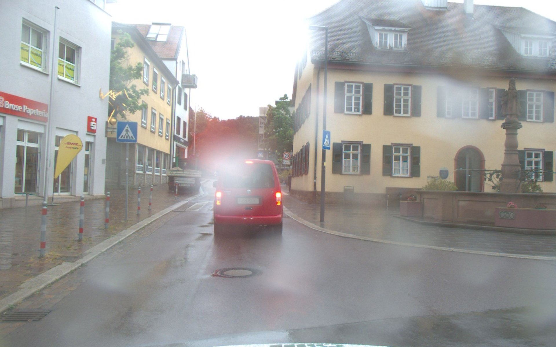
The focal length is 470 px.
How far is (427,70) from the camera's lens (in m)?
24.6

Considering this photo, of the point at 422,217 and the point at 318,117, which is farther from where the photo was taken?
the point at 318,117

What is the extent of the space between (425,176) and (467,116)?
21.5 feet

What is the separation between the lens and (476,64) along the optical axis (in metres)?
25.0

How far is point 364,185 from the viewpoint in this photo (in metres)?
24.5

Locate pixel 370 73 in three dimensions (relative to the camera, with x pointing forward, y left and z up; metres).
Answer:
(24.74, -4.65, 4.93)

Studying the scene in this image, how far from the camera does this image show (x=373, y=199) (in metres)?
24.4

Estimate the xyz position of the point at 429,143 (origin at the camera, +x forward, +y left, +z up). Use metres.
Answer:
(24.82, -7.82, 1.35)

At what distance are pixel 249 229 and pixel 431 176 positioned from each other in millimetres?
16274

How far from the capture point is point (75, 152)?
1833 centimetres

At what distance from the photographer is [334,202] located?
2429 cm

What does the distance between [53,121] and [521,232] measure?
16.7 metres

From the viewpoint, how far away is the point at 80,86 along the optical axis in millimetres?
20113

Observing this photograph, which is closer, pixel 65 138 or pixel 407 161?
pixel 65 138

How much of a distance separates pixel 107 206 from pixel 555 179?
23325 millimetres

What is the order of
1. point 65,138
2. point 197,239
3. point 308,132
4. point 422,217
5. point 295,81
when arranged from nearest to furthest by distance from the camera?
point 197,239
point 422,217
point 65,138
point 308,132
point 295,81

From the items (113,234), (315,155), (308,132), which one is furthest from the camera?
(308,132)

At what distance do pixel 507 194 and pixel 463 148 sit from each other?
1183 cm

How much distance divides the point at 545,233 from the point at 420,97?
526 inches

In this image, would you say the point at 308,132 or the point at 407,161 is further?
the point at 308,132

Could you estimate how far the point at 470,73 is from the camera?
24731 millimetres

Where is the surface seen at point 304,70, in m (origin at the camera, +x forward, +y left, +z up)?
(30.06, -1.39, 6.12)

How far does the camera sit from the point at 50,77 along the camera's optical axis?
18.1 metres
